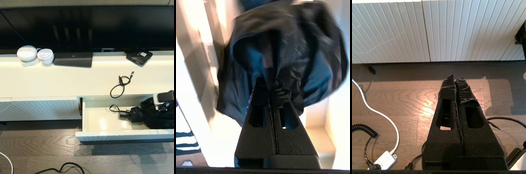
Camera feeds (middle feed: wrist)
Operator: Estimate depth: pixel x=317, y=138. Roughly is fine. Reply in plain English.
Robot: 33 centimeters or so.
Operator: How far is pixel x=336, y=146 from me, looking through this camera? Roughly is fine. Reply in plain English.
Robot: The depth is 31 centimeters.
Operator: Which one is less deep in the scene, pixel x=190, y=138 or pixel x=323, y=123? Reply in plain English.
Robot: Pixel x=323, y=123, it seems.
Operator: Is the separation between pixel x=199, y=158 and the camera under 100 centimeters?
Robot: yes
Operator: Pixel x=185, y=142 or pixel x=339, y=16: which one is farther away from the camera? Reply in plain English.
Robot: Looks like pixel x=185, y=142.
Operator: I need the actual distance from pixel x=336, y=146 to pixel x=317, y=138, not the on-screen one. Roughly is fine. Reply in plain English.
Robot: About 4 centimeters.
